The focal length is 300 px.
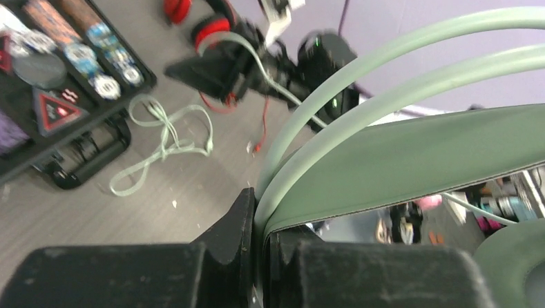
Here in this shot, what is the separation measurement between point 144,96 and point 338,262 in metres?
0.605

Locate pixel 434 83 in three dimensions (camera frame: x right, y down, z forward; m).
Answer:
(0.040, -0.017, 0.074)

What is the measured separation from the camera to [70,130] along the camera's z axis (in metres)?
0.419

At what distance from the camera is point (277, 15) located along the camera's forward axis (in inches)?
14.26

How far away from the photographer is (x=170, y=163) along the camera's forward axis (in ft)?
1.862

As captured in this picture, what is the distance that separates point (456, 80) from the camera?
0.073m

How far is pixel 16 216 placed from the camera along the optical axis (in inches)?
15.42

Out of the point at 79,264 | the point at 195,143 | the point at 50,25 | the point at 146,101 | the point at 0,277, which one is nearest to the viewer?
the point at 79,264

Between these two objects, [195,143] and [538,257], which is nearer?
[538,257]

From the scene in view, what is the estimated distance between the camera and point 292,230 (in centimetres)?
8.5

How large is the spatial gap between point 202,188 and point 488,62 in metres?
0.570

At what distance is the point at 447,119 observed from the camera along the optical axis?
0.312 feet

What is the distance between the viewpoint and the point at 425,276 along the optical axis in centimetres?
3.4

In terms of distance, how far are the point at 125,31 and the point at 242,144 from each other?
0.334 m

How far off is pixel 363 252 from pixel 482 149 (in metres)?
0.073

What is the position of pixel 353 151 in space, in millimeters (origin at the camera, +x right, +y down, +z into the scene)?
(26, -1, 97)

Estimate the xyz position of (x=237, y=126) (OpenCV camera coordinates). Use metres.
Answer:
(-0.084, -0.064, 0.709)

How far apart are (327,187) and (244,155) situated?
0.610 metres

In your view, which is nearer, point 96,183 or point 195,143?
point 96,183

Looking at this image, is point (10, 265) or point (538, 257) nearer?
point (538, 257)

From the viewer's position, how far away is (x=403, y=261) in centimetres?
3.5

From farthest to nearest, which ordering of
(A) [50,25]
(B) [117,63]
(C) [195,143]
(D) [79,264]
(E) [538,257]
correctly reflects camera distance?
(C) [195,143] > (B) [117,63] > (A) [50,25] > (E) [538,257] > (D) [79,264]

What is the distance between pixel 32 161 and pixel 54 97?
100mm
